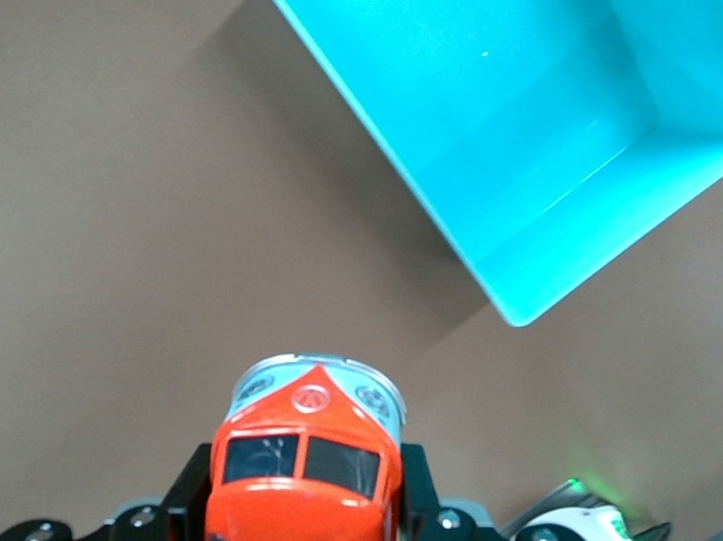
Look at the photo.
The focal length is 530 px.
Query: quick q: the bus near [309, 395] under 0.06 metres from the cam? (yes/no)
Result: no
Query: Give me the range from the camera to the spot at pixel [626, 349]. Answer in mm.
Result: 581 millimetres
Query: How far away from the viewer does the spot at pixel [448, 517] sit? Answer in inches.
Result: 4.5 inches
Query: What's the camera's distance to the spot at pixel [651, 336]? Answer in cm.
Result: 58.2 centimetres
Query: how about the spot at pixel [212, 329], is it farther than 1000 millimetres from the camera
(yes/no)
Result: no
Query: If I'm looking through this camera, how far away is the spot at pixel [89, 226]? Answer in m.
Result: 0.414 metres
